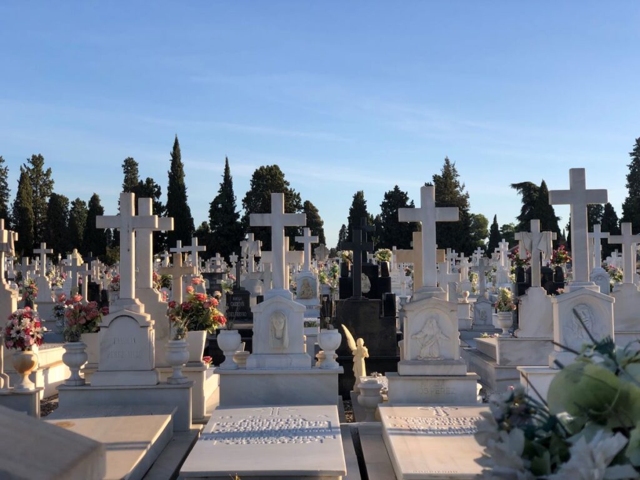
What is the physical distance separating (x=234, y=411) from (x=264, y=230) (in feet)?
147

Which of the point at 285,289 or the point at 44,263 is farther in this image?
the point at 44,263

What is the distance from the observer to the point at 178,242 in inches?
939

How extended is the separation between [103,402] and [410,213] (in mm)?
4551

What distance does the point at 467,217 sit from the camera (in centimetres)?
5997

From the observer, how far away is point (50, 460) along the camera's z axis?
4.29 ft

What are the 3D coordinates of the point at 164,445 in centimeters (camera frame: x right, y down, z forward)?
(-168, 221, 692)

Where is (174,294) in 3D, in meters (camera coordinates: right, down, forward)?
(-2.51, 0.93, 11.08)

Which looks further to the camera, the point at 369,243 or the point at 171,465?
the point at 369,243

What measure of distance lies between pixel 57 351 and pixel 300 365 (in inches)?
245

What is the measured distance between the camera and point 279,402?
315 inches

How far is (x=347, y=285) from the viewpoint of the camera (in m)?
17.7

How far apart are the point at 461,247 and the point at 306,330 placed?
153ft

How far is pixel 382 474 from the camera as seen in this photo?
598 cm

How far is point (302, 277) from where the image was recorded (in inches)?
953

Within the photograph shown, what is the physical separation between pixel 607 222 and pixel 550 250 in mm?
44267

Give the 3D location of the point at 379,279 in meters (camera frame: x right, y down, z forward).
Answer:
(1.61, 1.05, 17.36)

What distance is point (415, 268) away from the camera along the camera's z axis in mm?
11172

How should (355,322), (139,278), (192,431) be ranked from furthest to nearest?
(355,322) > (139,278) > (192,431)

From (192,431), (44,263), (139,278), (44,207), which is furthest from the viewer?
(44,207)

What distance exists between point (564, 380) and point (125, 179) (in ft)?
232

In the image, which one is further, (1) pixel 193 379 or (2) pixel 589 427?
(1) pixel 193 379

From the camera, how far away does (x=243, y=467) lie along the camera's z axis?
5289 mm
